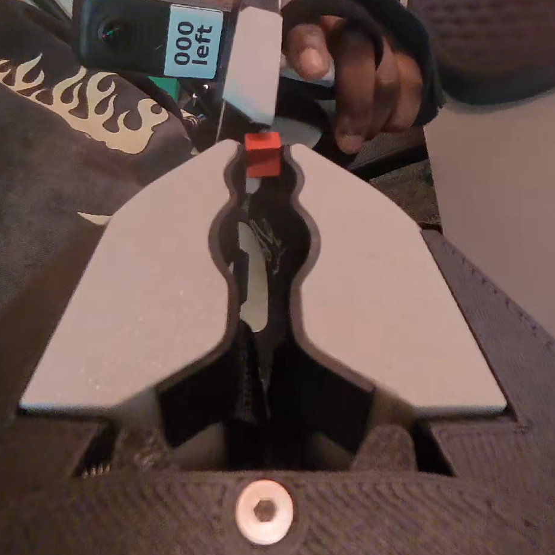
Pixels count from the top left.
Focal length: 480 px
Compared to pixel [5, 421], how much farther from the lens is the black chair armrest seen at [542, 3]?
186 millimetres more distance.
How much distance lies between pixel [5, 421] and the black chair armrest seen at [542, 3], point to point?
About 316 millimetres.
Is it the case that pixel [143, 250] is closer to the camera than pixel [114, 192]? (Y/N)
Y
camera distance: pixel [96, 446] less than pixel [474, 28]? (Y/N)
Y
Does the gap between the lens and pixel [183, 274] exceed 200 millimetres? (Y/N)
N
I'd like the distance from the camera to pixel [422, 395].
Somewhere near 71 millimetres.
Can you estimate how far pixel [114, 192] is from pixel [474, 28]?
Just about 235 millimetres.
